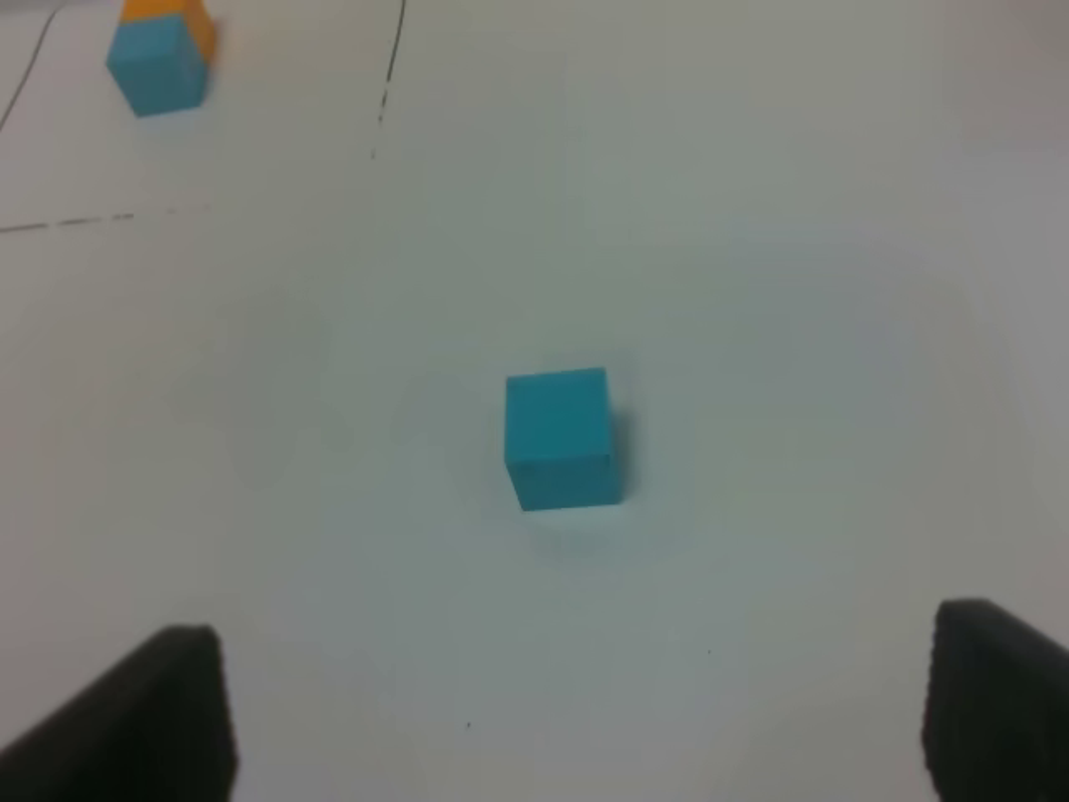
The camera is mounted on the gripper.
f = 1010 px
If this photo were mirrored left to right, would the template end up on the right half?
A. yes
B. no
A
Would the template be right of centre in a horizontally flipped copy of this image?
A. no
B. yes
B
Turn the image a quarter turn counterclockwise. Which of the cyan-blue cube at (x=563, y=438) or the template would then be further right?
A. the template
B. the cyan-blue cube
B
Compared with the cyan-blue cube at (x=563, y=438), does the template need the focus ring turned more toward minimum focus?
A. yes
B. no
B
